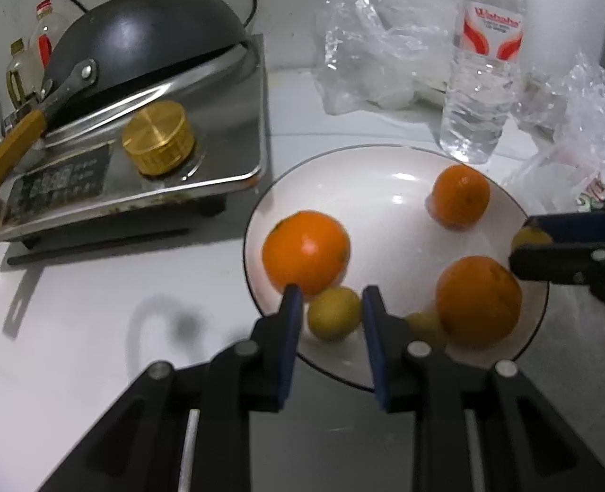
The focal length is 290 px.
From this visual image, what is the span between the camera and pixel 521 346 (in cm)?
9.9

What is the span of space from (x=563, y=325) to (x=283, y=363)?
0.17 metres

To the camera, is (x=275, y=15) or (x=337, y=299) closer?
(x=337, y=299)

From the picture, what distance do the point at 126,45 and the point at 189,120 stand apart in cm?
14.5

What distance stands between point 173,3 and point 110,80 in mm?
116

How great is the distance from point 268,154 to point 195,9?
0.20 metres

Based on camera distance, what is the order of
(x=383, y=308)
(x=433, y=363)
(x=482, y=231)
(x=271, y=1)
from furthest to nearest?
(x=271, y=1) → (x=482, y=231) → (x=383, y=308) → (x=433, y=363)

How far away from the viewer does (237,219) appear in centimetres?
21.2

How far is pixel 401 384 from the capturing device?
69 mm

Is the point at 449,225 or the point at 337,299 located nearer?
the point at 337,299

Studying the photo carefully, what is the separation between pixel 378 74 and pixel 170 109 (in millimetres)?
241

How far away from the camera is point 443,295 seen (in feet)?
0.38

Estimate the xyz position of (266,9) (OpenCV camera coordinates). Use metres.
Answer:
(-0.076, -0.411, 0.384)

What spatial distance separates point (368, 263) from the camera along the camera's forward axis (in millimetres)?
170

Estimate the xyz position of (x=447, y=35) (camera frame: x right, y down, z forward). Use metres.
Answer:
(0.134, -0.198, 0.196)

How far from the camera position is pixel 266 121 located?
0.32 meters

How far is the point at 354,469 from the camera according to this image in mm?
101

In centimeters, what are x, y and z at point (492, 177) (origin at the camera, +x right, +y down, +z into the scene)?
(17.9, -6.3, 22.7)

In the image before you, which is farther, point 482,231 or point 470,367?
point 482,231

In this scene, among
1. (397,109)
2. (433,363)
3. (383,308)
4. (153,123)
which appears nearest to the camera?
(433,363)

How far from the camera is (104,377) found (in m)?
0.13

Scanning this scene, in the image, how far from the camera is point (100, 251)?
198 millimetres

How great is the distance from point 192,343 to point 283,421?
0.07 meters
